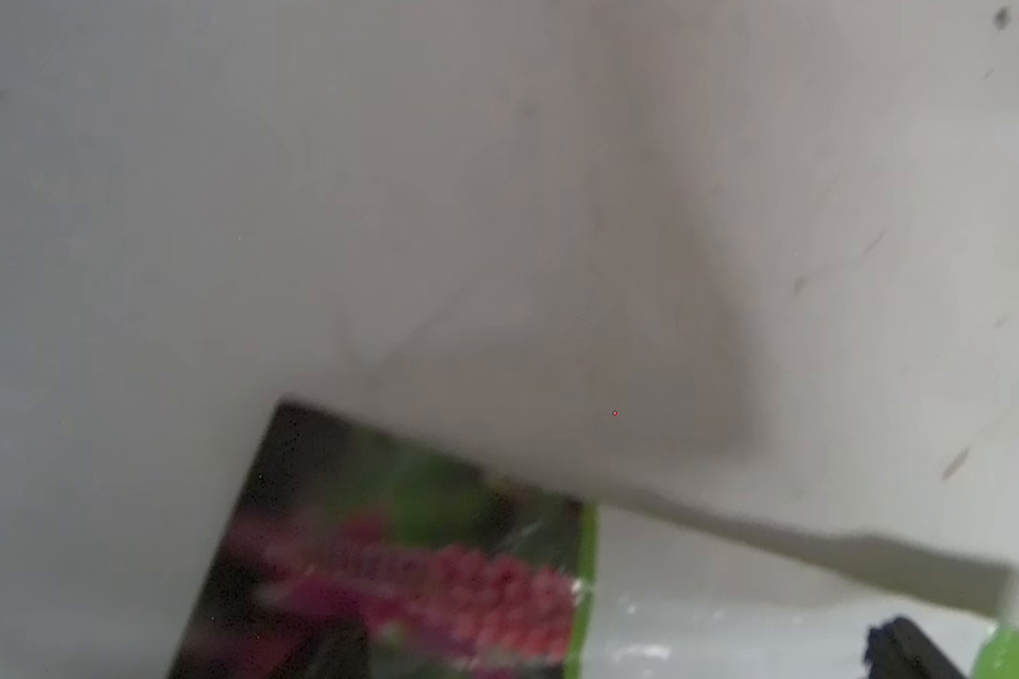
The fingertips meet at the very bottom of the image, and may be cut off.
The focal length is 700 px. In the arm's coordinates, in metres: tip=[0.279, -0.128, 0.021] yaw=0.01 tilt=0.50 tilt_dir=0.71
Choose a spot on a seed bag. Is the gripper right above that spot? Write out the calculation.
Seed bag: pixel (491, 613)
Spot straight below the gripper: (592, 606)
Gap right in the image ≈ -0.015 m
Gap up in the image ≈ 0.003 m
Image right, in the arm's axes = (cos(yaw), sin(yaw)) = (cos(0.01), sin(0.01)) = (1.000, 0.010)
Image up, in the arm's axes = (-sin(yaw), cos(yaw)) = (-0.010, 1.000)
Move = gap right · image right + gap up · image up = -0.015 · (1.000, 0.010) + 0.003 · (-0.010, 1.000) = (-0.015, 0.003) m
Goal = tip + move = (0.279, -0.128) + (-0.015, 0.003) = (0.264, -0.125) m
Length of the move = √((-0.015)² + 0.003²) = 0.015 m
Lined up (within 0.02 m)? 0.015 < 0.02, so yes
